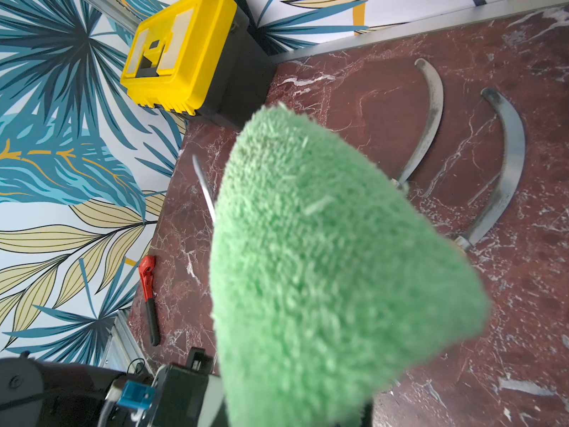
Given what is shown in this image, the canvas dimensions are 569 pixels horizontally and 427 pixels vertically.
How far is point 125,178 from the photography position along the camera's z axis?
65.7cm

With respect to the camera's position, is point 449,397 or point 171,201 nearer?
point 449,397

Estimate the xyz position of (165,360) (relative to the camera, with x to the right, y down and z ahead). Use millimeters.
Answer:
(-275, 316, 541)

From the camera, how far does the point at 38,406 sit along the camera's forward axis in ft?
0.42

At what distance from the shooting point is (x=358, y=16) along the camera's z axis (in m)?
0.39

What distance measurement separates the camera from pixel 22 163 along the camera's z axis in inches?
19.54

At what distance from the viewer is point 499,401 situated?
231mm

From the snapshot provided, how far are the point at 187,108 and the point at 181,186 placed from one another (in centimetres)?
28.7

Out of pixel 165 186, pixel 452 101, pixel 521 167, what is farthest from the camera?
pixel 165 186

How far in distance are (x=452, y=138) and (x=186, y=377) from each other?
1.116 feet

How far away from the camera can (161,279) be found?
2.017ft

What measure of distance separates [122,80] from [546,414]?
2.686 feet

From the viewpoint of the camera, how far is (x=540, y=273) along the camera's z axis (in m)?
0.23

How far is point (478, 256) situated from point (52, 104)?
81.5 cm

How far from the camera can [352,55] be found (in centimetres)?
39.4

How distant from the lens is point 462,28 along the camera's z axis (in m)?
0.30

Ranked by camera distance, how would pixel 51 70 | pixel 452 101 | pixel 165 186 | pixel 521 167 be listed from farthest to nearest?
pixel 165 186, pixel 51 70, pixel 452 101, pixel 521 167

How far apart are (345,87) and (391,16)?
11.1 cm

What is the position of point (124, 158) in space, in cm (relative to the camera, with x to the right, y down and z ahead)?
(-44.8, -14.2, 64.2)

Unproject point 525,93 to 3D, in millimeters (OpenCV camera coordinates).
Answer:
(247, -116, 260)

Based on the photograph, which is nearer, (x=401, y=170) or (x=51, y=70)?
(x=401, y=170)

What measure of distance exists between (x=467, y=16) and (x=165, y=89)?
45.8 cm

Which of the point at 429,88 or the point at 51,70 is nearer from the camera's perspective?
the point at 429,88
